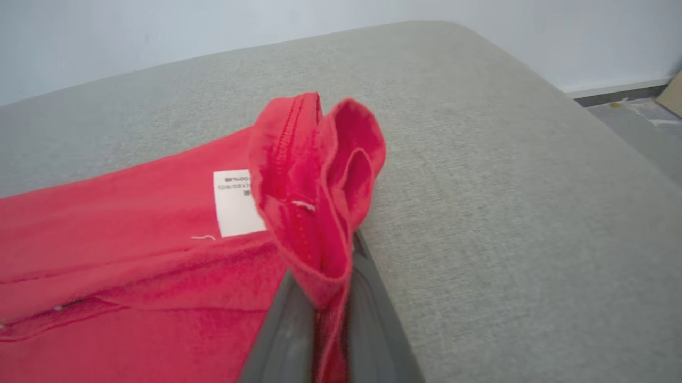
* **pixel (552, 78) depth value:** 23.6 inches
* **depth reading for pixel (64, 269):** 5.1 inches
* **depth of pixel (542, 103):** 8.1 inches
